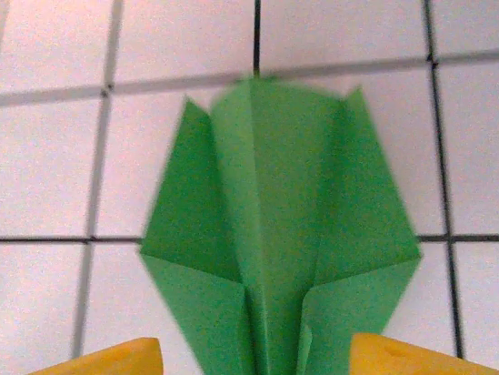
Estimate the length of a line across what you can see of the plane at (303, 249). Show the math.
Physical size ≈ 12.1 cm
Opposite edges: (164, 302), (405, 211)
Apparent size = √((405 − 164)² + (302 − 211)²) = 258 px
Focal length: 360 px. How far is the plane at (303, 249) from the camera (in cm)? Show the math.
Depth = focal length × physical size / apparent size = 360 × 12.1 / 258 = 16.9 cm
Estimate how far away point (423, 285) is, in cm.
17.6
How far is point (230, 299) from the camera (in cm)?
17.4
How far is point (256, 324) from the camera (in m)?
0.167
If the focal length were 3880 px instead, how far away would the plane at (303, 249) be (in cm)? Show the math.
Depth = focal length × physical size / apparent size = 3880 × 12.1 / 258 = 182.0 cm
